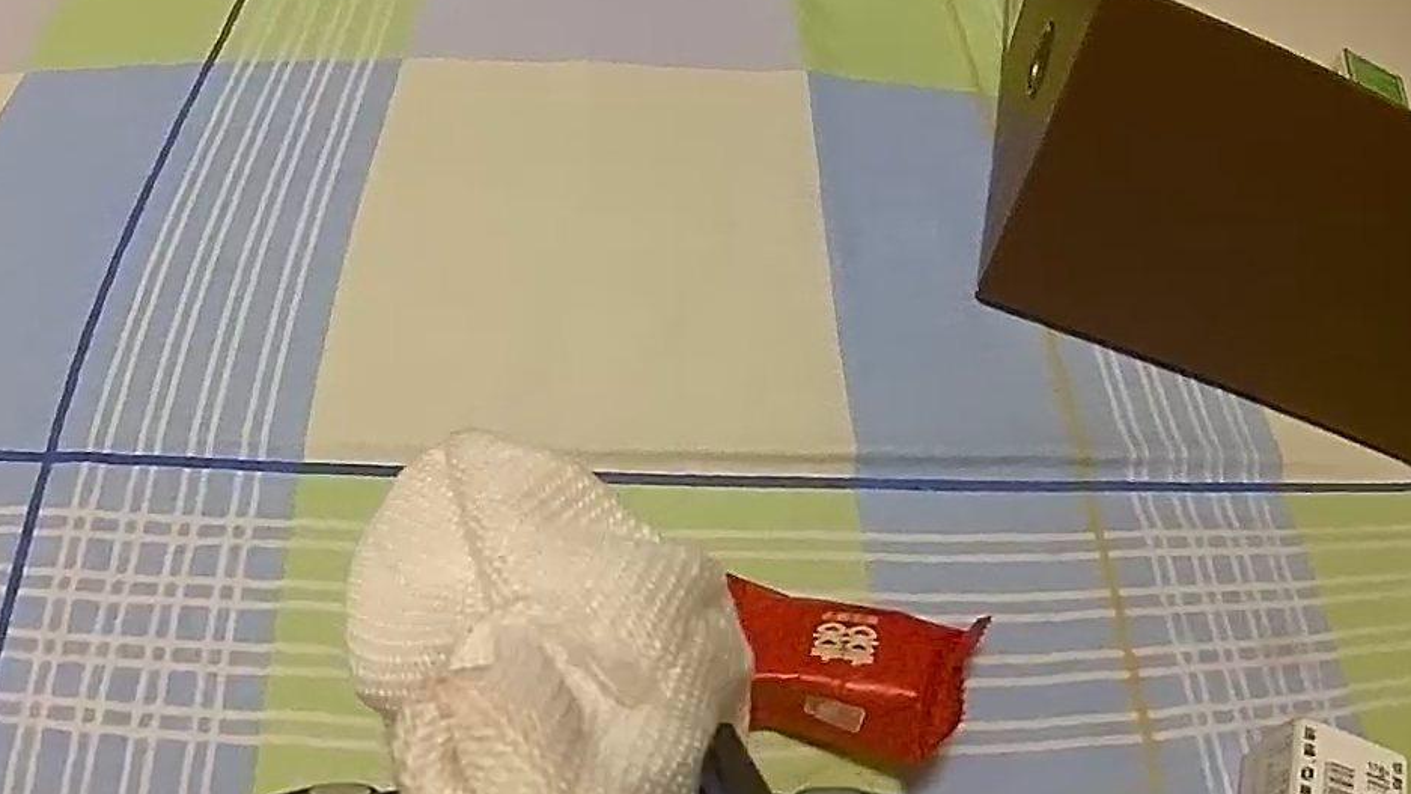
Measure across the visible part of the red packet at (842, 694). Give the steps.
Physical size ≈ 3.2 cm
Endpoints: (833, 748), (858, 606)
Size in the image = √((858 − 833)² + (748 − 606)²) = 144 px
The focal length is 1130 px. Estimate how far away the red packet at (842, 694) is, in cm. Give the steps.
Depth = focal length × physical size ÷ size in the image = 1130 × 3.2 ÷ 144 = 25.1 cm
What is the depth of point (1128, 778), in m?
0.248
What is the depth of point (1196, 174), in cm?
26.2
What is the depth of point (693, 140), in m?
0.361
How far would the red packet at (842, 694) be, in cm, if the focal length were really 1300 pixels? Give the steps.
Depth = focal length × physical size ÷ size in the image = 1300 × 3.2 ÷ 144 = 28.9 cm
